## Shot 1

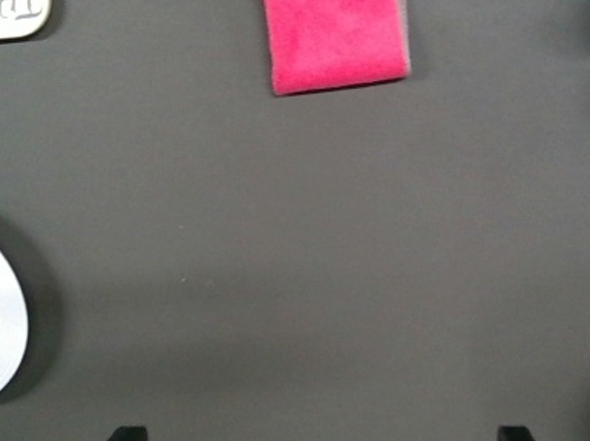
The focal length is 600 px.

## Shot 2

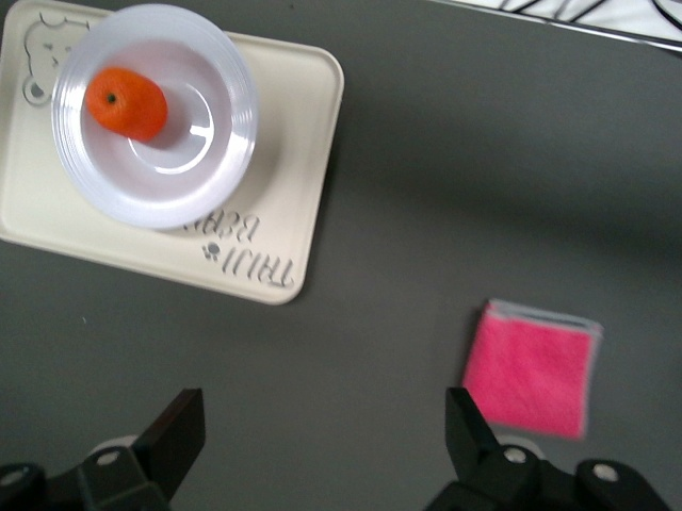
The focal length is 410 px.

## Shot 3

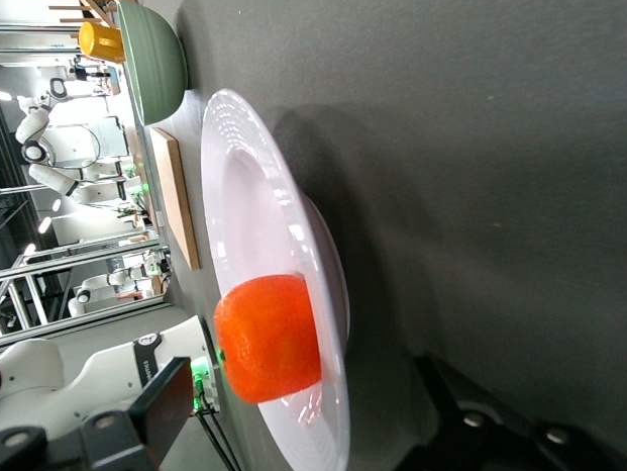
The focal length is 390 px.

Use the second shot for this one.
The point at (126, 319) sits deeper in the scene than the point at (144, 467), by 36.0 cm.
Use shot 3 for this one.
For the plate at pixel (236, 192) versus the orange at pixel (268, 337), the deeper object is the plate.
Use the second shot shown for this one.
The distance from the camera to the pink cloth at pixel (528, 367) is 41.0 cm.
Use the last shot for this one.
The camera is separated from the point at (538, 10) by 8.6 cm.
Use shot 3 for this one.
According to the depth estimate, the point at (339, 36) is 15.6 cm from the camera.
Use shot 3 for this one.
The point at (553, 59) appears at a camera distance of 8.5 cm.
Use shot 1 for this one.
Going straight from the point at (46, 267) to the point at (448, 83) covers 42.3 cm.
